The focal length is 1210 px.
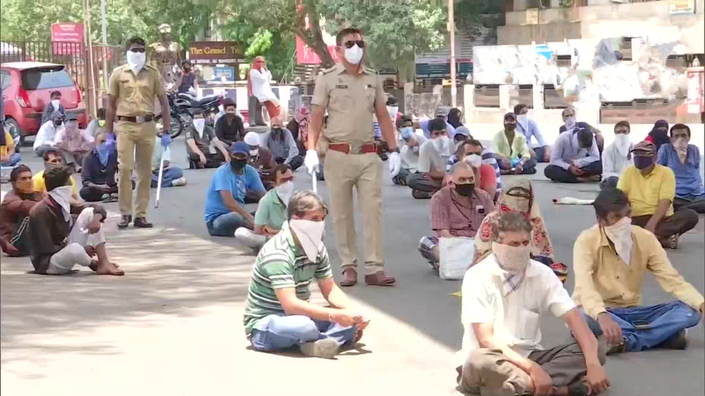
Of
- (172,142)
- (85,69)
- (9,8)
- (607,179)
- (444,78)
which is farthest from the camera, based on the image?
(444,78)

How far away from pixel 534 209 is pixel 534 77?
2718 cm

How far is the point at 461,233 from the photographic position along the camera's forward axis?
966 cm

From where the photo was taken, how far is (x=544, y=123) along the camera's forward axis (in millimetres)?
33125

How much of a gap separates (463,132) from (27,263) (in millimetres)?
8115

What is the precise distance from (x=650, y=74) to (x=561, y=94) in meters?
3.07

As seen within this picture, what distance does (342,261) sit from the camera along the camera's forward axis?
9.41 metres

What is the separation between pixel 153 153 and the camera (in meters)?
12.5

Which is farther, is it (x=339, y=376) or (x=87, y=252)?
(x=87, y=252)

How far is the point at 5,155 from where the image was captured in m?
9.91

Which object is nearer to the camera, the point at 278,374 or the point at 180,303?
the point at 278,374

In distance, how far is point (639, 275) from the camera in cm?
692

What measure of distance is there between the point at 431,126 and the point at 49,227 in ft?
26.2

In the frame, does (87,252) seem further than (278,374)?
Yes

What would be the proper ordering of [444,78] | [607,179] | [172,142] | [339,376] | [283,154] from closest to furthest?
[339,376] < [607,179] < [283,154] < [172,142] < [444,78]

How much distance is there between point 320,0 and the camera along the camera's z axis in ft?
117

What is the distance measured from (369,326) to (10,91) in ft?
66.3

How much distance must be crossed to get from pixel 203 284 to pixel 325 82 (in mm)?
1959

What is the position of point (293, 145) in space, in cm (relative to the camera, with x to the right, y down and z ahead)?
(-92, -84, 1909)

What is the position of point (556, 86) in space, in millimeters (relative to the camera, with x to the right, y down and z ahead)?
(5830, -3196, 34594)

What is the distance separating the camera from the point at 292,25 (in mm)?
36750

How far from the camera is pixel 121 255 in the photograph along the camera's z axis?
11.0 m

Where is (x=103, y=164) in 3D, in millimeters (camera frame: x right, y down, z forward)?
(-3300, -445, 16031)
